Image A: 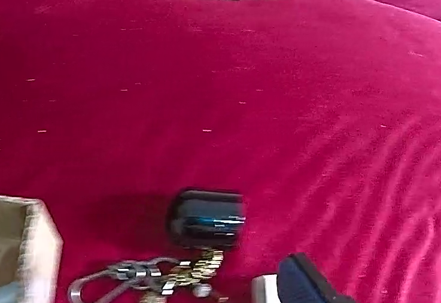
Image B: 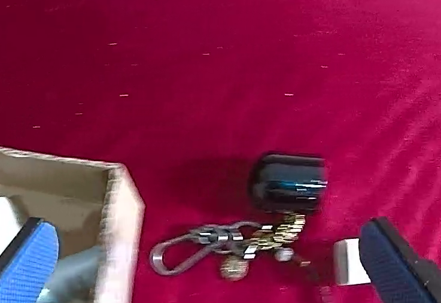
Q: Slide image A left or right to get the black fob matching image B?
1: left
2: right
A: 2
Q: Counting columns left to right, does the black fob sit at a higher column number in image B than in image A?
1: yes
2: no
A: 1
